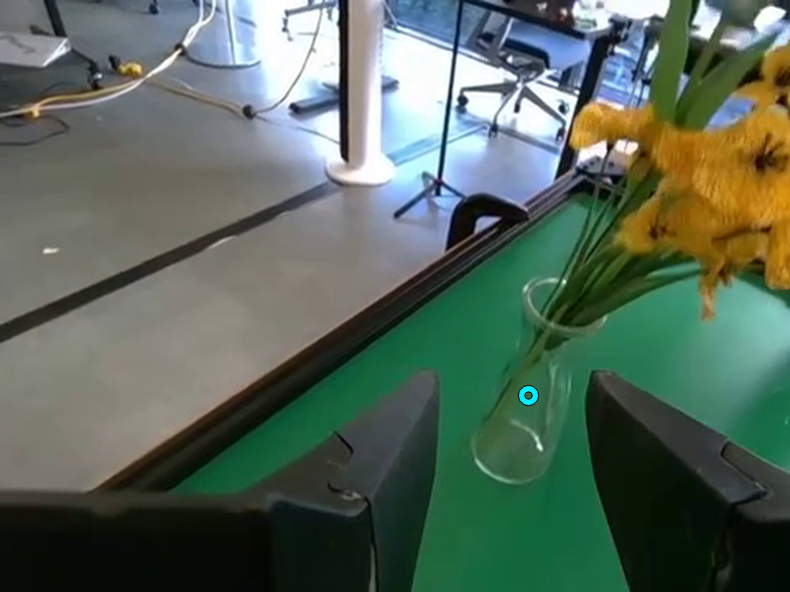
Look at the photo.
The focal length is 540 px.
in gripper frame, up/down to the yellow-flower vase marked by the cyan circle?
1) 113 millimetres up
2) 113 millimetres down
2
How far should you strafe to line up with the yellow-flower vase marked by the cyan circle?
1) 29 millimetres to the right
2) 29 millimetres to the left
1
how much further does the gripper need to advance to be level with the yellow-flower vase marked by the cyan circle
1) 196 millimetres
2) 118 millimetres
1
